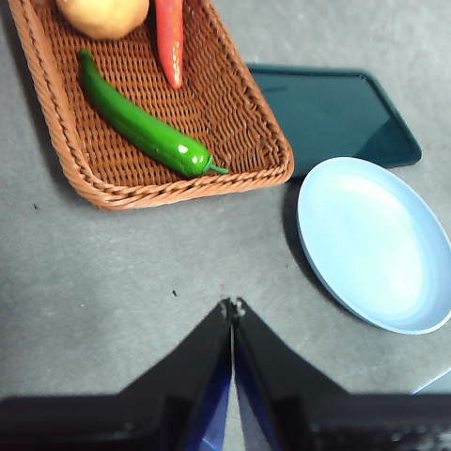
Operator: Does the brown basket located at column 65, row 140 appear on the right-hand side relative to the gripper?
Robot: no
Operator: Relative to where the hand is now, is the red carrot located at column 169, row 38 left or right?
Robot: left
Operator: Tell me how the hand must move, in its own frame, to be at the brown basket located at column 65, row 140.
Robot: left by 11.2 cm, up by 2.5 cm and forward by 17.5 cm
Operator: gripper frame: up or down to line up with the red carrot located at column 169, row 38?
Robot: up
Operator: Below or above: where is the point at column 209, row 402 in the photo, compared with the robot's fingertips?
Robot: below
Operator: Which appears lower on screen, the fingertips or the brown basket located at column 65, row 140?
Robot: the fingertips
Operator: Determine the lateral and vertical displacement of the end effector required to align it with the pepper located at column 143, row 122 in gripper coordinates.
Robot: left by 7.3 cm and up by 2.9 cm
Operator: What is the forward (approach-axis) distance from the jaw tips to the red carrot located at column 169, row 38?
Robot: 33.1 cm
